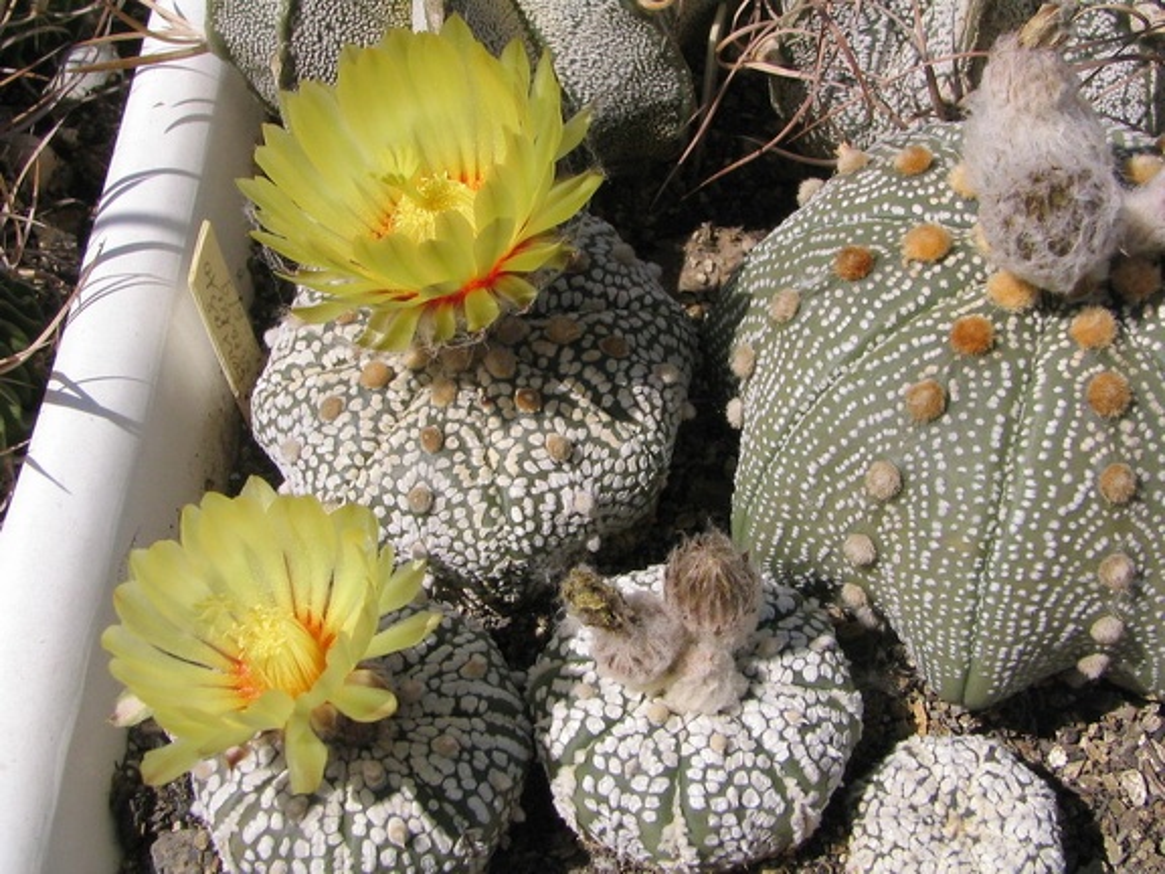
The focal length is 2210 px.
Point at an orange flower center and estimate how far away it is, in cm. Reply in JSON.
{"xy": [278, 652], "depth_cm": 38.4}
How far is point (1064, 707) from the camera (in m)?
0.46
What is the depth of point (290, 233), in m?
0.40
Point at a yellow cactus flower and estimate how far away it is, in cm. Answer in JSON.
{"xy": [419, 183], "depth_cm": 41.9}
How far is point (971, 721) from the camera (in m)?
0.46
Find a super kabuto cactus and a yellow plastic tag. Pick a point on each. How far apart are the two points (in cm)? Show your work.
Super kabuto cactus: pixel (466, 326), depth ~ 41.2 cm
Yellow plastic tag: pixel (225, 318), depth ~ 47.7 cm
Difference across the image ~ 5.6 cm
Depth difference = 47.7 - 41.2 = 6.5 cm
Distance = sqrt(difference across the image**2 + depth difference**2) = sqrt(5.6**2 + 6.5**2) = 8.6 cm
